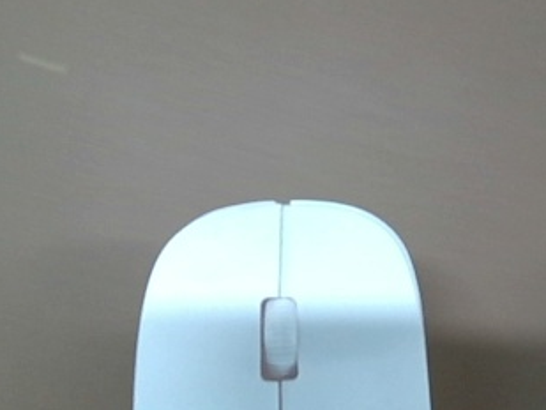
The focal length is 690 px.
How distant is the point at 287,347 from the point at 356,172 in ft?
0.29

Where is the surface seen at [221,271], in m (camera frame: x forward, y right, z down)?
(0.140, -0.010, 0.013)

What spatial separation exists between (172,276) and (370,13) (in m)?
0.11

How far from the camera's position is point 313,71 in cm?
21.2

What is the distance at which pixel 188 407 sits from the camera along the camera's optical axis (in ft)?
0.44

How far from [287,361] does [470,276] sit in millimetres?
91

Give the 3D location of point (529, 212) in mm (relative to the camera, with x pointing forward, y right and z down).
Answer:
(201, 78, 2)

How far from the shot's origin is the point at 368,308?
135 millimetres

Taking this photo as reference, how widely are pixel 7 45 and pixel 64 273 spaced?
7.4 centimetres

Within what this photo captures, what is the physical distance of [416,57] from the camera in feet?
0.68

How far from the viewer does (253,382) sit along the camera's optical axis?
13.2 centimetres

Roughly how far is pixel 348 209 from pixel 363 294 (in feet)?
0.06

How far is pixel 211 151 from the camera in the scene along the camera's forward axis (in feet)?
0.70

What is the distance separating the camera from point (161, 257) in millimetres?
144

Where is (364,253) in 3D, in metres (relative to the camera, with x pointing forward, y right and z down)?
(0.140, 0.019, 0.010)

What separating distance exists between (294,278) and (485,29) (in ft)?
0.38

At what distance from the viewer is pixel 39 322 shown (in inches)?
8.48

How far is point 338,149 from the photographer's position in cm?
20.9
